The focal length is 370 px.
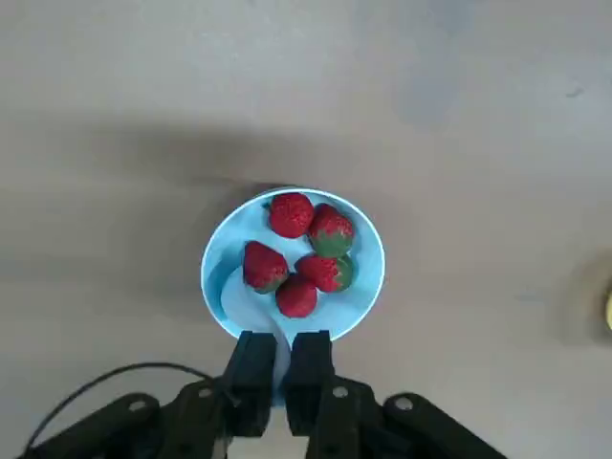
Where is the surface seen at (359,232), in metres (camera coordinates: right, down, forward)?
(0.035, 0.000, 0.258)

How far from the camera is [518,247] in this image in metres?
0.327

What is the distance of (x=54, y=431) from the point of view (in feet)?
0.990

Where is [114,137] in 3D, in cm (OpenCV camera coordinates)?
(-12.2, -6.1, 23.1)

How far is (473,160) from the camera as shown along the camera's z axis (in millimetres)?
287

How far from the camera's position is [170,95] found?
0.751 ft

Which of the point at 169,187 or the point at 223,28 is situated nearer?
the point at 223,28

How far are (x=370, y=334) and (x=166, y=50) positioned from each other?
26.7 cm

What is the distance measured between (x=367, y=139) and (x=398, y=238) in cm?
8.5

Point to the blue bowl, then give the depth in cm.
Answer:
(374, 250), 24.9 cm

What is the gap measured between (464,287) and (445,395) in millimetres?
127

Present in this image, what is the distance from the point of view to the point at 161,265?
26.7cm

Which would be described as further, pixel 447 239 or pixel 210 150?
pixel 447 239

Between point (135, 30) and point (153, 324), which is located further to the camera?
point (153, 324)

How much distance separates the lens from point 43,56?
0.209m

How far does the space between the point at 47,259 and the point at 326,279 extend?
7.55 inches

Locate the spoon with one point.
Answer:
(279, 357)

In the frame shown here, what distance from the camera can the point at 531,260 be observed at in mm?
335

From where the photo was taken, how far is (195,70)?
227 mm
